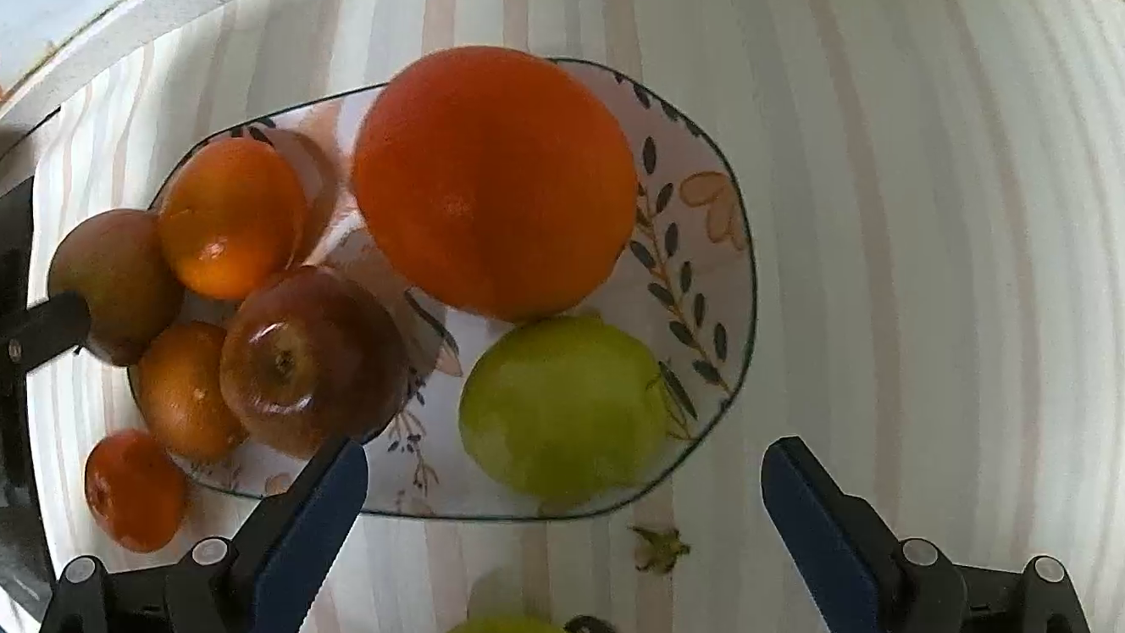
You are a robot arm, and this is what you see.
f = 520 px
From the lens, the fruit plate is about 7 inches away.
To grasp the green apple @ (563,415), the gripper must open about 2 inches.
Measured from the camera, the green apple @ (563,415) is 5 inches away.
